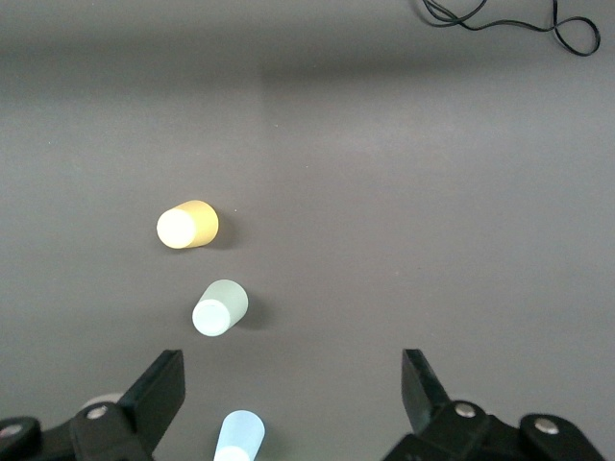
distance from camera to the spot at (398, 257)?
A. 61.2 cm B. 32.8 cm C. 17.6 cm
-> A
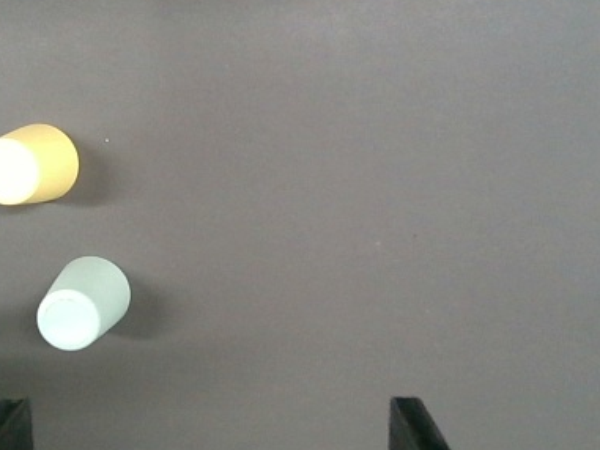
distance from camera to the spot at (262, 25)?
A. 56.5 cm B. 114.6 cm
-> A
